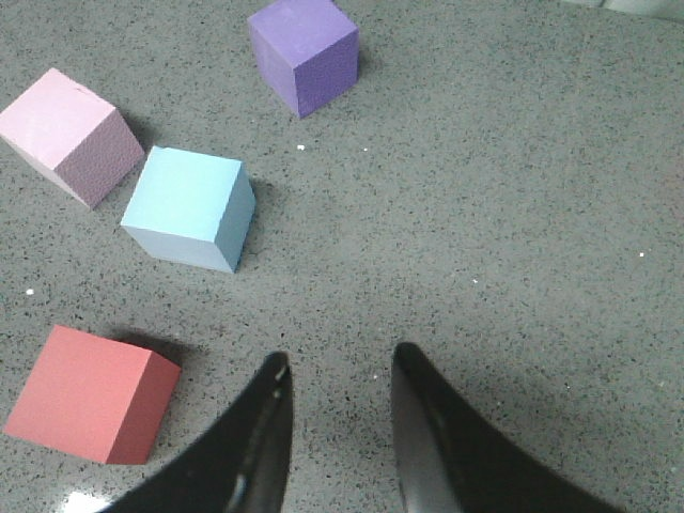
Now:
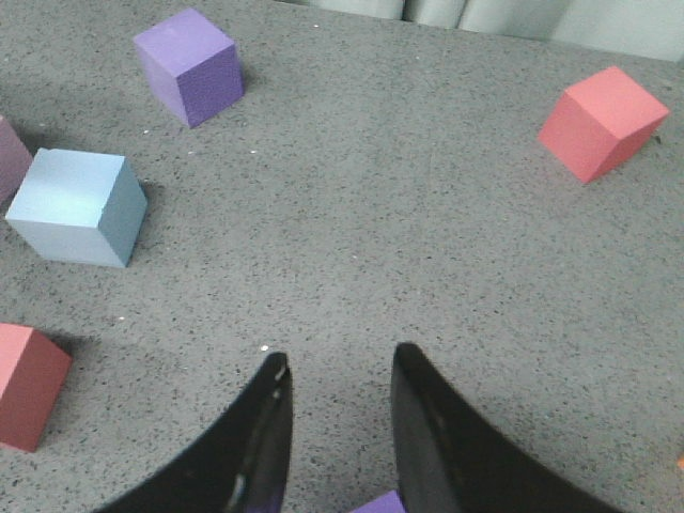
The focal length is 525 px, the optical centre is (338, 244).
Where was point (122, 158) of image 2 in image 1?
[238, 163]
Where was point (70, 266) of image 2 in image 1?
[178, 267]
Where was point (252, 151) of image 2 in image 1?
[365, 148]
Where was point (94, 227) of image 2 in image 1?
[211, 241]
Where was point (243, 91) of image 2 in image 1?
[357, 77]
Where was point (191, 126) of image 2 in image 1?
[301, 116]
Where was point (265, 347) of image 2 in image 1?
[375, 376]
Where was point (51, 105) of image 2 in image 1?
[156, 83]
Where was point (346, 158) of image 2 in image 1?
[469, 163]
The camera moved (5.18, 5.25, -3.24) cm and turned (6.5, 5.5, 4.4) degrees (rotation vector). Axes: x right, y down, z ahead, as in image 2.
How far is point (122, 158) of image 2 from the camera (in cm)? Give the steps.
Match in image 1: (238, 163)
Lens distortion: small
With the camera's turn undone = (238, 163) rotated by (-6.5, -5.5, -4.4) degrees = (182, 232)
Shift in y = 232 − 158 = 74 px
Pixels from centre = 232 − 244 = -12 px
Depth = (focal length × move down − pixels from centre × move ahead) ÷ shift = (525 × 5.25 − (-12) × (-3.24)) ÷ 74 = (2756.25 − 38.88) ÷ 74 = 2717.37 ÷ 74 = 36.7 cm
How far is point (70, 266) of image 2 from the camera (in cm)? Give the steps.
Match in image 1: (178, 267)
Lens distortion: small
With the camera's turn undone = (178, 267) rotated by (-6.5, -5.5, -4.4) degrees = (123, 344)
Shift in y = 344 − 266 = 78 px
Pixels from centre = 344 − 244 = 100 px
Depth = (focal length × move down − pixels from centre × move ahead) ÷ shift = (525 × 5.25 − 100 × (-3.24)) ÷ 78 = (2756.25 − (-324)) ÷ 78 = 3080.25 ÷ 78 = 39.5 cm
